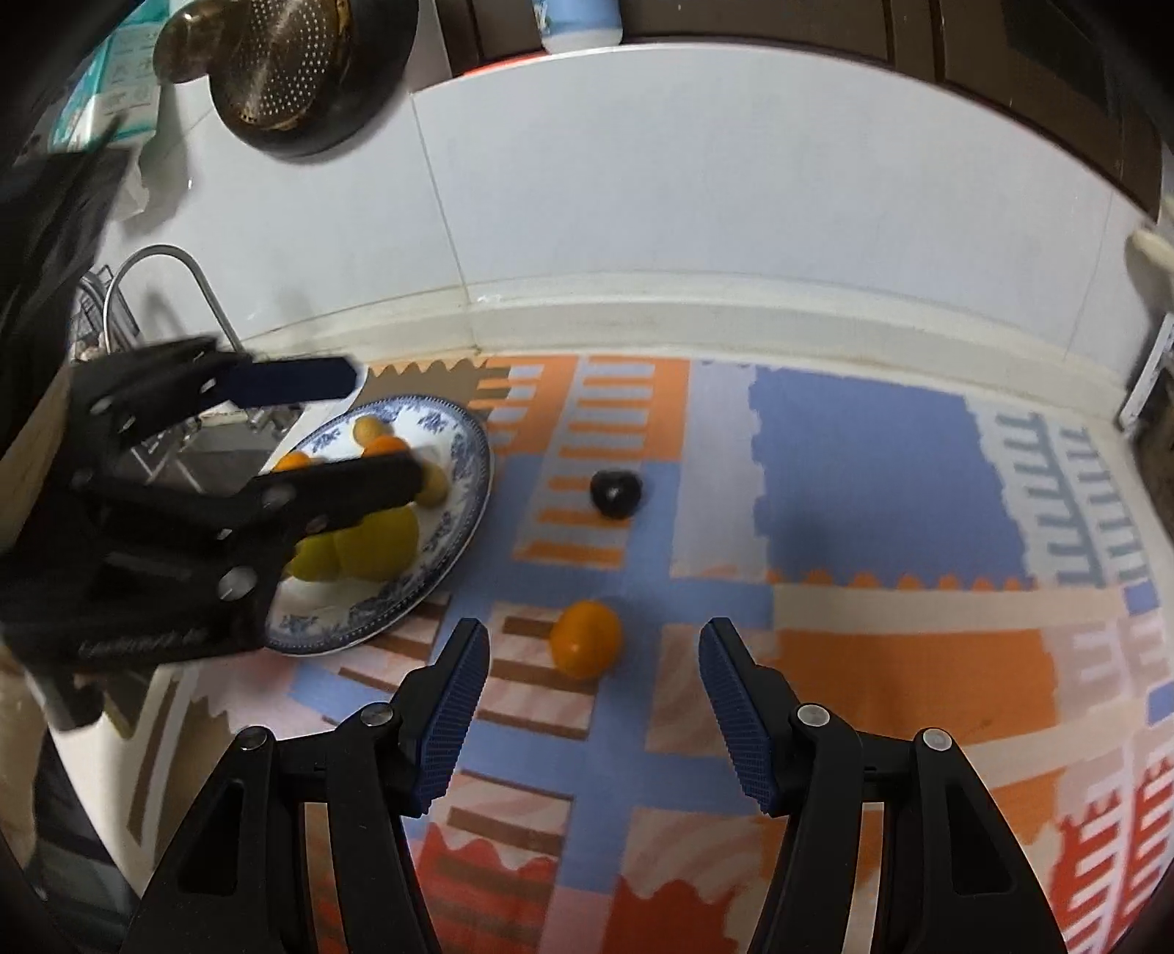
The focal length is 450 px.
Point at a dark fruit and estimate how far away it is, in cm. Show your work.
Position in the image: (617, 492)
Endpoints: (591, 494), (641, 494)
Apparent span = 641 − 591 = 50 px
Physical span ≈ 2.7 cm
Depth = focal length × physical span ÷ apparent span = 450 × 2.7 ÷ 50 = 24.3 cm
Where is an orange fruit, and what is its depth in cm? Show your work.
Position in the image: (585, 637)
Endpoints: (568, 676), (603, 604)
Apparent span = √((603 − 568)² + (676 − 604)²) = 80 px
Physical span ≈ 3.4 cm
Depth = focal length × physical span ÷ apparent span = 450 × 3.4 ÷ 80 = 19.1 cm
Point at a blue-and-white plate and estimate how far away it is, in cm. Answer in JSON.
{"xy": [312, 617], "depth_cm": 22.1}
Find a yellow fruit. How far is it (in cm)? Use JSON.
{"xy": [376, 551], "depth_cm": 21.3}
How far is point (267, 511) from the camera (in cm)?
8.6
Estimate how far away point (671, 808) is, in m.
0.152
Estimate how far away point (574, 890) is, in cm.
13.3
